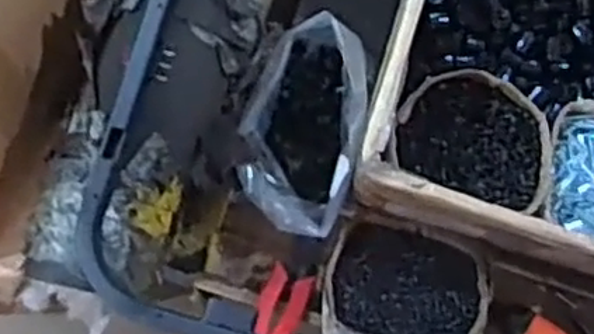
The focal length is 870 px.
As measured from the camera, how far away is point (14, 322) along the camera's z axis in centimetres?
147.4

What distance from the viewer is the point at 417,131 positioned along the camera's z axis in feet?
2.845

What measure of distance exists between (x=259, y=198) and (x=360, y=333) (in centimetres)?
16.4

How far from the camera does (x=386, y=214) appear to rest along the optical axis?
0.897 m

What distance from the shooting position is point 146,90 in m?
0.741

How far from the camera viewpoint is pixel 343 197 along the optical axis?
870mm

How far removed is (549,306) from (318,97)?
0.347 meters

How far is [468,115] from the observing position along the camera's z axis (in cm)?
88.0

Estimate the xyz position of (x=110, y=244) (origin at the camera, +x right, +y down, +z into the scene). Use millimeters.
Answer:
(-151, 65, 745)

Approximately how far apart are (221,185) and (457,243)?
0.843ft

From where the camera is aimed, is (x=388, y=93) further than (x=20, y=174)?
No

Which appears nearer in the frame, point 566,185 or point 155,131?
point 155,131

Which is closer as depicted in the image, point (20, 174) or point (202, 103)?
point (202, 103)

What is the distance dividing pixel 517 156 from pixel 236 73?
290mm

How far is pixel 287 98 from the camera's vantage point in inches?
36.65

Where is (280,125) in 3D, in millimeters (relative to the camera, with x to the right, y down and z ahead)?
(-16, -43, 931)

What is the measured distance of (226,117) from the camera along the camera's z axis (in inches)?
33.52

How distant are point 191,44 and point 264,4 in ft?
0.278

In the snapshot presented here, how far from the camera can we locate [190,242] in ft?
3.107

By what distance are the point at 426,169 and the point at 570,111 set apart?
160 mm

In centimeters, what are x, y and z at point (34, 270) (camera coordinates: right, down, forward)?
(-21.5, 8.7, 76.3)
